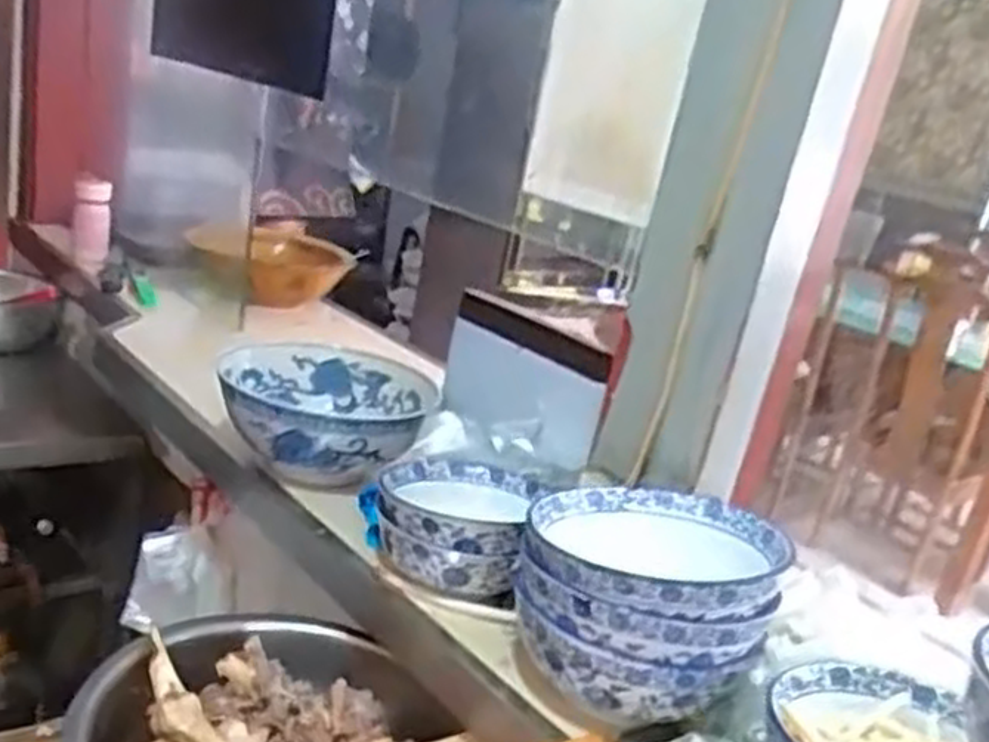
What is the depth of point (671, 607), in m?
0.756
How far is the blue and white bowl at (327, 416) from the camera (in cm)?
116.5
